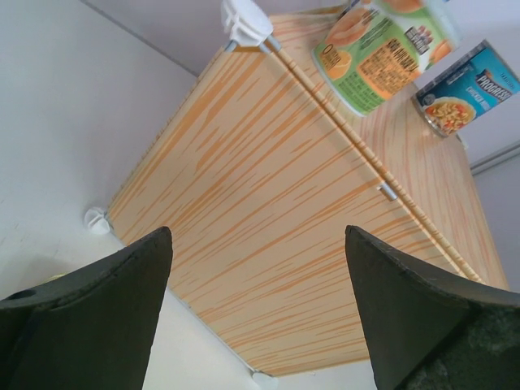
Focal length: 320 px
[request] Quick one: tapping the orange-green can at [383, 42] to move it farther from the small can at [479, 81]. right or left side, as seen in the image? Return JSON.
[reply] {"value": "right"}
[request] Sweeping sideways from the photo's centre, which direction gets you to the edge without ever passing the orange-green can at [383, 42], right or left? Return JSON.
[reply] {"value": "left"}
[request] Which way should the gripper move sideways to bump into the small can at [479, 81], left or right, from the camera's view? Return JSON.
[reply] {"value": "right"}
